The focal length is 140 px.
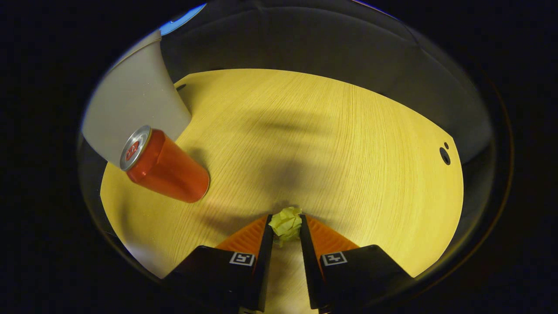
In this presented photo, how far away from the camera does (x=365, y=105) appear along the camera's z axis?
230 millimetres

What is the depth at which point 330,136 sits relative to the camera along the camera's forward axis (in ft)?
0.639

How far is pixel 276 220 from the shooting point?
0.123 meters

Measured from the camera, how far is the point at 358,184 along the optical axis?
157mm

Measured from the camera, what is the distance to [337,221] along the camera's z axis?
0.451ft

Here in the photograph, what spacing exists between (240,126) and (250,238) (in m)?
0.182

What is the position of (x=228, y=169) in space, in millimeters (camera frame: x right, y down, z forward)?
(-69, 13, 177)

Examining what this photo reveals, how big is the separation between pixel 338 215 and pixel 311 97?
0.773ft

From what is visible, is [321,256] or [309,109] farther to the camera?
[309,109]

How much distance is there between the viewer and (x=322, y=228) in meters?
0.111

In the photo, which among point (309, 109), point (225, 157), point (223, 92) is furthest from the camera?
point (223, 92)

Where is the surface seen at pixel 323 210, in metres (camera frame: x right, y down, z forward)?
(0.050, 0.065, 0.145)

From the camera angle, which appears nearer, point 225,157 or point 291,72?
point 225,157

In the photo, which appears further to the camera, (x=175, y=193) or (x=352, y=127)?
(x=352, y=127)

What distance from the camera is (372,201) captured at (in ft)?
0.473

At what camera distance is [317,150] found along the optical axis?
0.606 ft

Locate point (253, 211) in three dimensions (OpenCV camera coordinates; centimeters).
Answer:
(-3.1, 6.7, 15.0)

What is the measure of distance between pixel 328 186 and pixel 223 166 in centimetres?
13.9

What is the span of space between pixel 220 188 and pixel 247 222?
0.059 meters

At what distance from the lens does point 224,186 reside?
0.166m

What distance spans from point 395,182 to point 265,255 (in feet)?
0.652

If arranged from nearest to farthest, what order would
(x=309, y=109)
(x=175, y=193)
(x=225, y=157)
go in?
(x=175, y=193) < (x=225, y=157) < (x=309, y=109)

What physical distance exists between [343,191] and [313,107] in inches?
6.51
